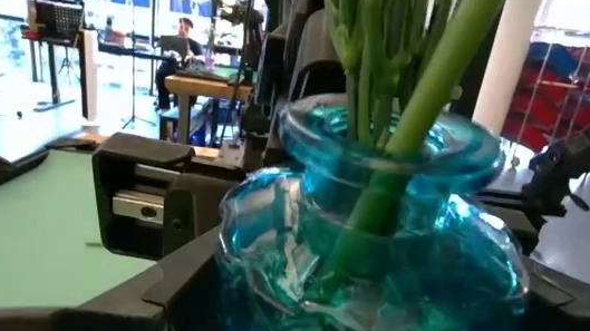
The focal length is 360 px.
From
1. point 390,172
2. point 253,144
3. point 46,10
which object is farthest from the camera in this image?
point 46,10

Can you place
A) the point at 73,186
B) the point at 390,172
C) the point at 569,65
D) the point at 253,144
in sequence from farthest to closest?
the point at 569,65
the point at 253,144
the point at 73,186
the point at 390,172

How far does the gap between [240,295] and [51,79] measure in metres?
4.535

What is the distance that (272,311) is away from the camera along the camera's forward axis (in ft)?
0.214

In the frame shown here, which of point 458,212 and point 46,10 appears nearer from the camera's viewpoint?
point 458,212

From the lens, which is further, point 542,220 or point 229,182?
point 542,220

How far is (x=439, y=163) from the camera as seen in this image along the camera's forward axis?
6.4cm

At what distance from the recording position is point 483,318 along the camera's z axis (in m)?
0.065

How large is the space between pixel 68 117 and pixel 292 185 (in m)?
4.083

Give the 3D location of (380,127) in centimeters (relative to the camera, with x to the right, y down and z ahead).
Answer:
(1.7, -0.8, 7.3)

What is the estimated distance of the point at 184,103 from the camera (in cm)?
190.3

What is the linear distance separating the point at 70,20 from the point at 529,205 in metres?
3.892

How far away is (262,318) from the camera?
0.067 meters

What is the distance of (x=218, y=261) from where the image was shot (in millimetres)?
78

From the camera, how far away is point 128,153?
0.452ft

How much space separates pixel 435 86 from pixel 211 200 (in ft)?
0.323

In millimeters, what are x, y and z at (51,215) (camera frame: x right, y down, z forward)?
(-312, 65, 464)

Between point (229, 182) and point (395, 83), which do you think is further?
point (229, 182)

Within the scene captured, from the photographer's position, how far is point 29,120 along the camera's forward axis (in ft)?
10.573

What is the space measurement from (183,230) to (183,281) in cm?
7.7

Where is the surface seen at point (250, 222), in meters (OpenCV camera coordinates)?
(-0.009, 0.012, 0.075)

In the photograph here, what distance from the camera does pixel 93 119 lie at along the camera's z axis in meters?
3.527
